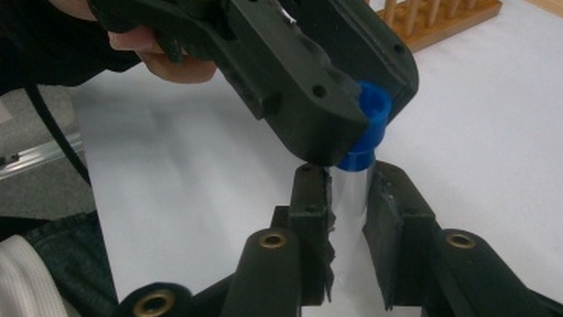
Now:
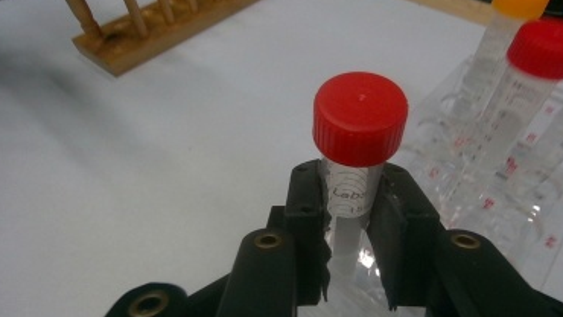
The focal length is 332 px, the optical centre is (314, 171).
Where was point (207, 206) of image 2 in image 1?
hidden
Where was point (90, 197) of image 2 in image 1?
hidden
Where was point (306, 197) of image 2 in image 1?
on the gripper
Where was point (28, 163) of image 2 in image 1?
[252, 167]
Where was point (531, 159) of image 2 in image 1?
out of view
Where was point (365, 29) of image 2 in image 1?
out of view
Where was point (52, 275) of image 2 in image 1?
hidden
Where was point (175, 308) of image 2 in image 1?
on the gripper
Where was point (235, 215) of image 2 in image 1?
hidden
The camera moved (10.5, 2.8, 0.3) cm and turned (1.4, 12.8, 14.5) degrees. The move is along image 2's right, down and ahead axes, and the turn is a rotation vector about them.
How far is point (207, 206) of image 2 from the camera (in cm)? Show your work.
In image 1: hidden, so can't triangulate
Depth ~ 21.3 cm
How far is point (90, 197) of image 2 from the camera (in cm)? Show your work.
In image 1: hidden, so can't triangulate
Depth ~ 21.8 cm
